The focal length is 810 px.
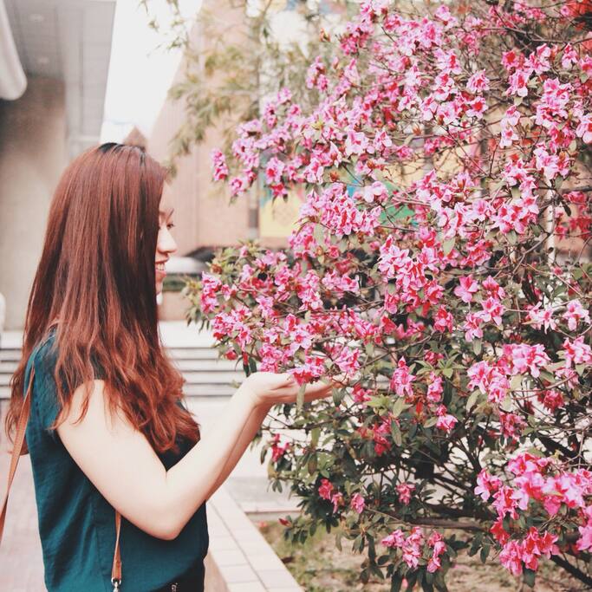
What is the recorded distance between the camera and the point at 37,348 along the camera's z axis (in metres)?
1.57

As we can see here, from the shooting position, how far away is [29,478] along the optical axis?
277 inches

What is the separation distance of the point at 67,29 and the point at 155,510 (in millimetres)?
13047

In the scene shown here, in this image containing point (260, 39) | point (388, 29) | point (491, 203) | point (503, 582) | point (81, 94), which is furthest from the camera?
point (81, 94)

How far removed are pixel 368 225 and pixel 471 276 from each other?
0.34 metres

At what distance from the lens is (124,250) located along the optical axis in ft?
5.30

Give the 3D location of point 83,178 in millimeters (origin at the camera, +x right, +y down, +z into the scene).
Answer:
(-427, -237, 1634)

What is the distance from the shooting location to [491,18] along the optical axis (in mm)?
3283

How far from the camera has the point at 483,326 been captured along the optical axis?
2754mm

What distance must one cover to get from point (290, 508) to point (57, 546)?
401 centimetres

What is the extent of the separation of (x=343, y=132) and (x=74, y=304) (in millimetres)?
1399

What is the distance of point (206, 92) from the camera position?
8695mm

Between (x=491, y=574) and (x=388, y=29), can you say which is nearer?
(x=388, y=29)

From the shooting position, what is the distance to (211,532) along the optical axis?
4145mm

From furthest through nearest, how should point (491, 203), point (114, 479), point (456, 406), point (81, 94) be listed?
point (81, 94), point (456, 406), point (491, 203), point (114, 479)

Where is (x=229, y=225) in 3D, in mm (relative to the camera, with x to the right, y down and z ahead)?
(-2436, -2563, 29625)

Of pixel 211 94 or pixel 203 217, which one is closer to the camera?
pixel 211 94

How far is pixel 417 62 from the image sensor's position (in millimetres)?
2988

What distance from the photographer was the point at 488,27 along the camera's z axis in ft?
10.2

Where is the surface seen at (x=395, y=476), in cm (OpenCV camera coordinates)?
(38, 70, 313)

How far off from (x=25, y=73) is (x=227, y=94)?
30.7 ft

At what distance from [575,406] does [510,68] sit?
1.16 metres

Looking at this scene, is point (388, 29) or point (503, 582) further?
point (503, 582)
